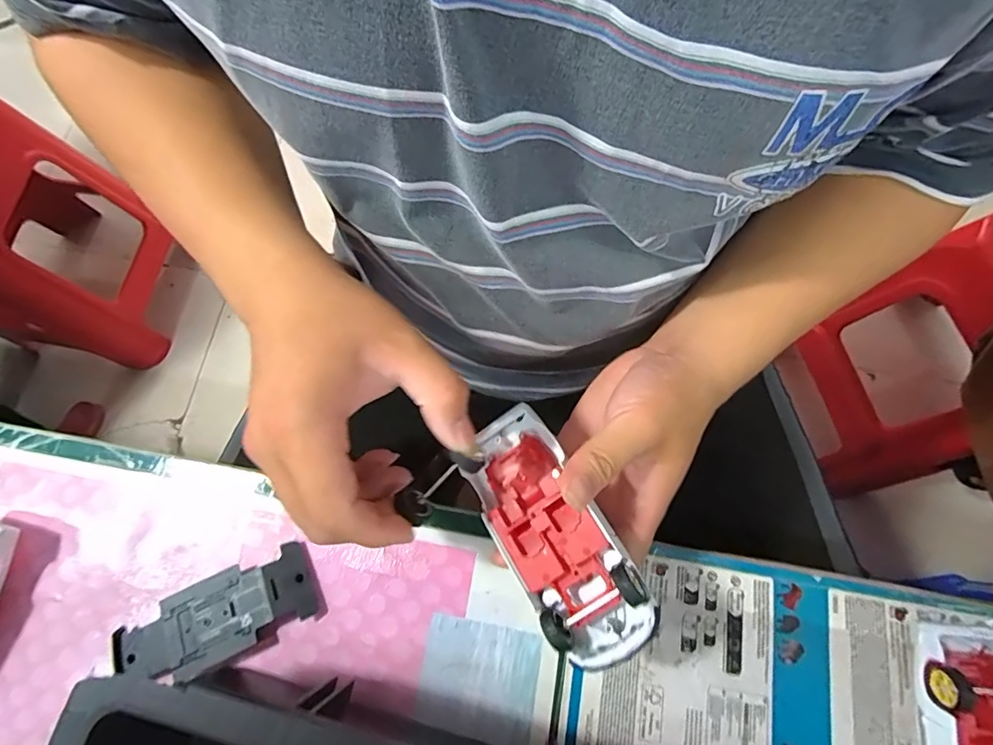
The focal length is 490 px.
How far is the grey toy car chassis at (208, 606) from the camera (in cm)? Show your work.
Edges: (114, 670), (316, 573)
Real size ≈ 13.9 cm
Size in pixels = sqrt((316 - 114)^2 + (670 - 573)^2) = 224 px
Depth = focal length * real size / size in pixels = 490 * 13.9 / 224 = 30.4 cm
